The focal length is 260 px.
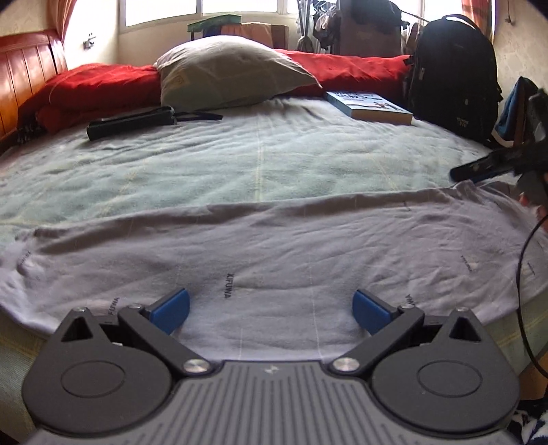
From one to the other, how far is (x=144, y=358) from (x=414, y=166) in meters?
0.394

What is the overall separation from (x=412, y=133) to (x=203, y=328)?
57.3 cm

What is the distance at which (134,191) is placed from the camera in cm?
25.6

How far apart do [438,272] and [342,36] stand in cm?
189.5

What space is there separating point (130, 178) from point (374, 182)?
0.976 feet

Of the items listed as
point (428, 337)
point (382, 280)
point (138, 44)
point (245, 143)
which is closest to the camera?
point (428, 337)

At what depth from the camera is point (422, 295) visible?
14.9 centimetres

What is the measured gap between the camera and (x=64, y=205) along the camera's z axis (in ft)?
0.756

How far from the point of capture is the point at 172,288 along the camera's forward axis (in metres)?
0.152

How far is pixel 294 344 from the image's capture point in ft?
0.415

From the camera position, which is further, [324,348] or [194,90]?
[194,90]

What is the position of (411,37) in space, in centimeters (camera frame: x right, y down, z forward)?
(113.2, -155.7, 137.2)

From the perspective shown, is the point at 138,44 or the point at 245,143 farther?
the point at 138,44

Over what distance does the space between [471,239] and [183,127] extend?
50.2 cm

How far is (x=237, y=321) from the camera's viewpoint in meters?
0.137

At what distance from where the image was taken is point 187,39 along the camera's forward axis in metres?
1.730

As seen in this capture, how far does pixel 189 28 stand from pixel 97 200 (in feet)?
6.667

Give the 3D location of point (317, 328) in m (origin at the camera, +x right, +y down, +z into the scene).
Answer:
(0.026, 0.055, 0.134)

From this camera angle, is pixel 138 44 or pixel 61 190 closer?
pixel 61 190

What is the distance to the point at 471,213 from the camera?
238mm

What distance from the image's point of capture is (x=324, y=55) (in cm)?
88.2

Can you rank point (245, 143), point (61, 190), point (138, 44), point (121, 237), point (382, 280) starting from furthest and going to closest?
point (138, 44) > point (245, 143) > point (61, 190) > point (121, 237) > point (382, 280)

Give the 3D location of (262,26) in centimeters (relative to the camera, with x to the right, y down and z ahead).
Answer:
(-6.1, -143.9, 137.5)
